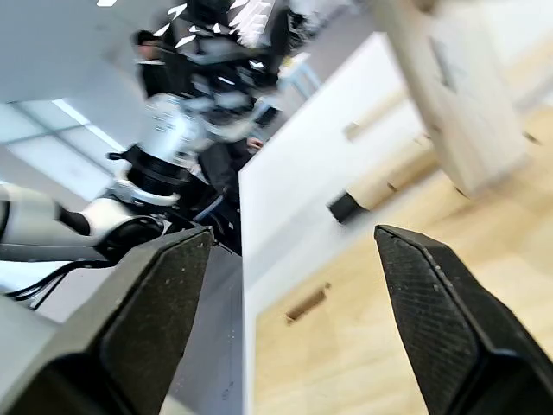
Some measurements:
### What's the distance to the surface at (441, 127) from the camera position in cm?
17.7

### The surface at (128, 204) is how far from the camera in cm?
33.3

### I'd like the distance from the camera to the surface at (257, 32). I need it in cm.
20.2

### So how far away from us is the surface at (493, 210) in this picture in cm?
16.4

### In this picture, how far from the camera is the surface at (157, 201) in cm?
33.5

